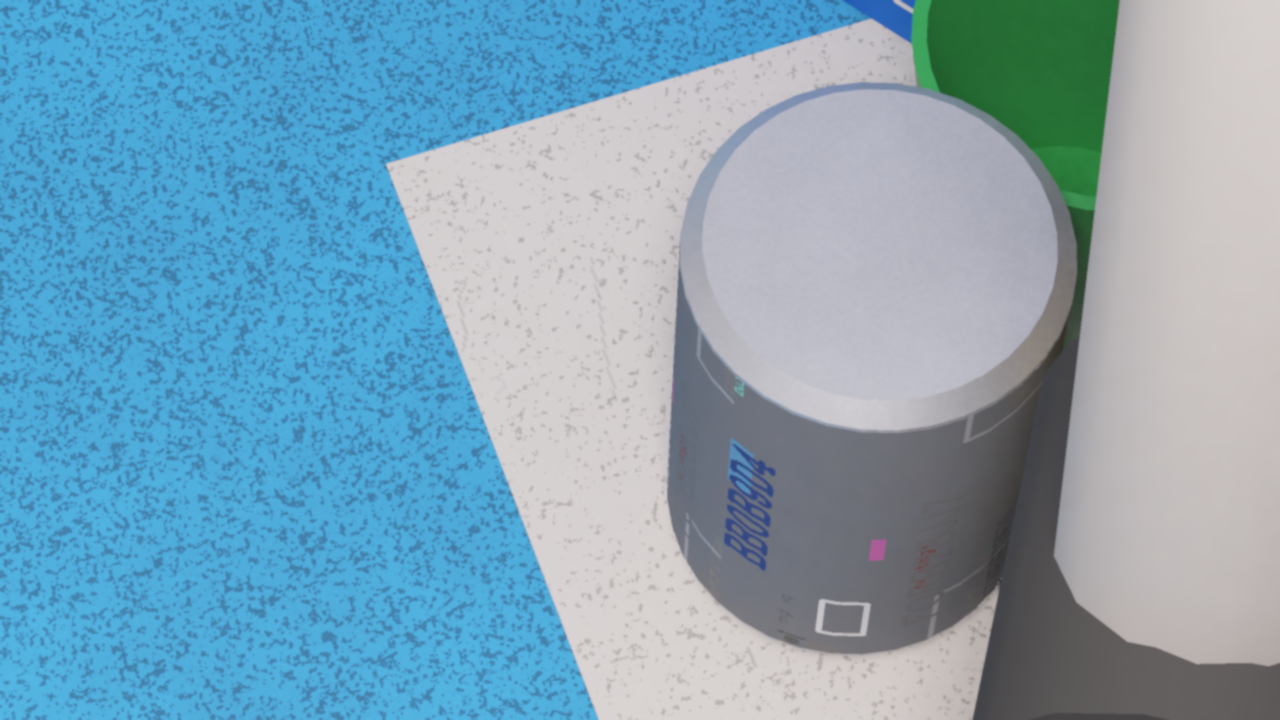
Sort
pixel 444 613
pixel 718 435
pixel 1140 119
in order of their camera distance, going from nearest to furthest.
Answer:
1. pixel 1140 119
2. pixel 718 435
3. pixel 444 613

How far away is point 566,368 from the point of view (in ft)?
3.08

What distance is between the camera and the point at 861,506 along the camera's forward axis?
2.769 feet

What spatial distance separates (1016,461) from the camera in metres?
0.86

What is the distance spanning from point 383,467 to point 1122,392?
0.32 m

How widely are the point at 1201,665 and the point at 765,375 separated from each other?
0.15m

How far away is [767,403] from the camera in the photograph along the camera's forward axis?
2.691 feet

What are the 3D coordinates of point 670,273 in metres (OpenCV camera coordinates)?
(0.006, -0.018, 0.951)

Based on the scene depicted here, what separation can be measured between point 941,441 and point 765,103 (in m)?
0.17

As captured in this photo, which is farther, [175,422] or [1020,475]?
[175,422]

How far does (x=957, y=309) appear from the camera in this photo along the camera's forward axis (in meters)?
0.82

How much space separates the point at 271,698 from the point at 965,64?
0.19 meters

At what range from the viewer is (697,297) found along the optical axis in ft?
2.71

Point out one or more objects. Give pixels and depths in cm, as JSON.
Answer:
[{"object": "can", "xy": [861, 362], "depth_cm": 81.7}]

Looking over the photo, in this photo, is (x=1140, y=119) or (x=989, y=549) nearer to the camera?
(x=1140, y=119)

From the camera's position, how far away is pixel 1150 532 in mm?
664

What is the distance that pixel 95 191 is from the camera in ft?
3.14

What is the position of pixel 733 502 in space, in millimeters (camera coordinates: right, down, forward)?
(18, 28, 866)
